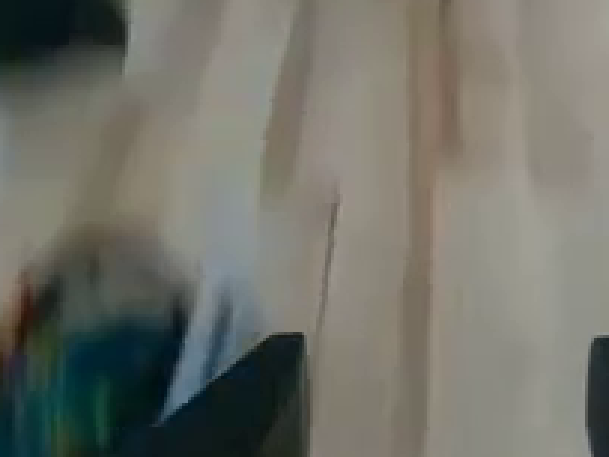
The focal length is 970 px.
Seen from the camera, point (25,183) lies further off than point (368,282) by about 12.6 centimetres.
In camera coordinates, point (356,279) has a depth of 40.6 centimetres.
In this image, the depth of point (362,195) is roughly 44.1 centimetres.
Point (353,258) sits 41.5 centimetres from the camera.
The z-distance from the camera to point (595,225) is 38.8 centimetres.
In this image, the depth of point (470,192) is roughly 42.2 centimetres.
